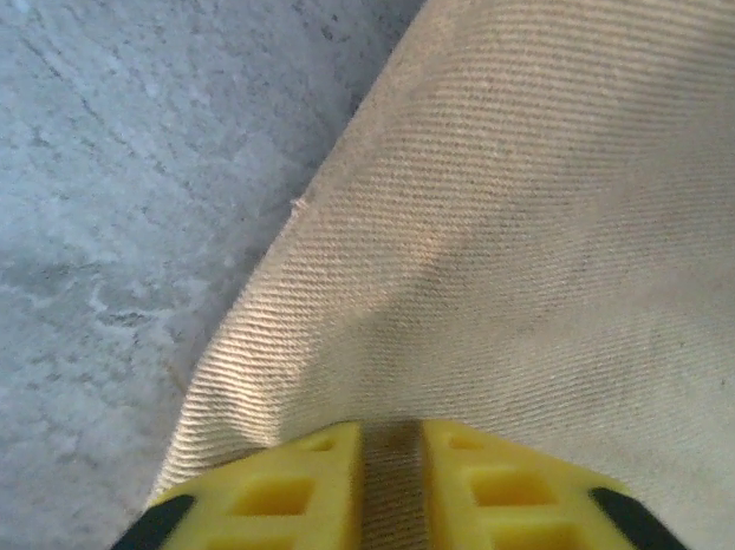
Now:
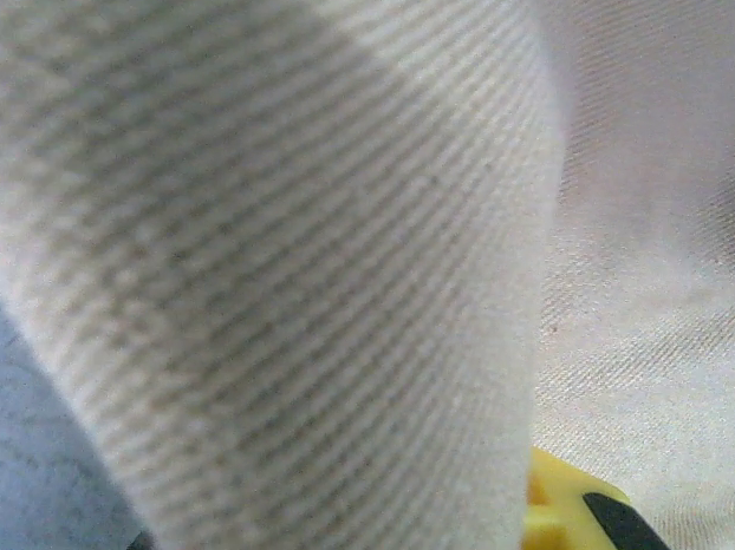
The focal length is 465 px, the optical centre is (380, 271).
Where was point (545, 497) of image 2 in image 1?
on the gripper
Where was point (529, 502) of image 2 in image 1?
on the gripper
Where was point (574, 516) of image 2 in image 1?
on the gripper
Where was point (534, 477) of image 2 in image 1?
on the gripper
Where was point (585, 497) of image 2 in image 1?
on the gripper
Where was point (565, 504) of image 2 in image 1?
on the gripper
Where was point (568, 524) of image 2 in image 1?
on the gripper
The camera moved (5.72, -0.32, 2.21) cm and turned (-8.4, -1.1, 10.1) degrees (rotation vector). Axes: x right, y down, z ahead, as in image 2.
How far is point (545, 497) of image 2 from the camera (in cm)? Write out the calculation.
In image 1: it moves with the camera, so can't triangulate
Depth by eye: about 6.1 cm
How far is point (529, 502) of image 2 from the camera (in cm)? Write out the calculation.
In image 1: it moves with the camera, so can't triangulate
Depth by eye: about 6.0 cm
